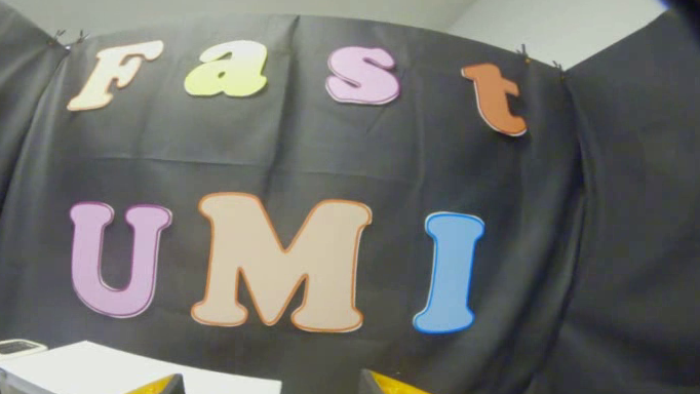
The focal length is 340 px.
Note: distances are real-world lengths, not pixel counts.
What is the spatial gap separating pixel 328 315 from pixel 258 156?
0.40m

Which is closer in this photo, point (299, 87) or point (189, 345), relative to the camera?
point (189, 345)

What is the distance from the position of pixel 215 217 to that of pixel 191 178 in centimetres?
11.3

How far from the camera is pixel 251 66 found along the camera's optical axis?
71.8 centimetres

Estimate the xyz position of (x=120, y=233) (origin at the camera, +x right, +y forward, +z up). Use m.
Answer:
(-0.487, 0.571, -0.077)

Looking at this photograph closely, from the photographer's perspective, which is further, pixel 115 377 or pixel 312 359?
pixel 312 359

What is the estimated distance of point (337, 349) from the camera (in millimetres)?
592

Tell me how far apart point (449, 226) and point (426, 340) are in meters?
0.28

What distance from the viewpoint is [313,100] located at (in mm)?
717

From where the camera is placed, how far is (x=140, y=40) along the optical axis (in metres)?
0.71

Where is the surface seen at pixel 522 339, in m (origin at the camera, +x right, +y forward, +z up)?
(0.470, 0.680, -0.374)

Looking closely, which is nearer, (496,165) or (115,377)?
(115,377)

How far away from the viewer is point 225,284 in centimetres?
58.1

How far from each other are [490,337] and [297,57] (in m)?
0.88

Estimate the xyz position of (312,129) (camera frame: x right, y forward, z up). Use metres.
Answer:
(-0.076, 0.696, 0.166)

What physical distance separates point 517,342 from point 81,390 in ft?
2.96

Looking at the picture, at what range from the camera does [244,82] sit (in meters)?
0.70

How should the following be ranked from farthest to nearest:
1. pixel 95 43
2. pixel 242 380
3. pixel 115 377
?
pixel 95 43 > pixel 242 380 > pixel 115 377

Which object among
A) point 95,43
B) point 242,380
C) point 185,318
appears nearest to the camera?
point 242,380

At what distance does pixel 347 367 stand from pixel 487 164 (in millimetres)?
614

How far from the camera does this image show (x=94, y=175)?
0.59 m

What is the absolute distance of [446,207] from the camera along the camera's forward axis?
0.71 m

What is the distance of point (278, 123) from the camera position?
26.85 inches
